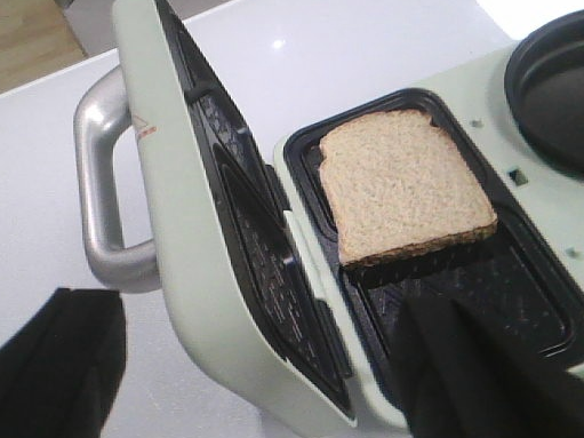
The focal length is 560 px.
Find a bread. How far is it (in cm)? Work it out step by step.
Pixel: (405, 193)
Endpoints: (328, 200), (466, 167)
Apparent size = √((466 − 328)² + (200 − 167)²) = 142 px
Real size ≈ 10.0 cm
Distance = focal length × real size / apparent size = 560 × 10.0 / 142 = 39.4 cm
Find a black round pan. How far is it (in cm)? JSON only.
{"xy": [565, 71], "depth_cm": 44.7}
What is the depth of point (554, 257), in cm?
35.9
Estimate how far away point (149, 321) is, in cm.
47.8
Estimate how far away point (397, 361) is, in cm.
10.7
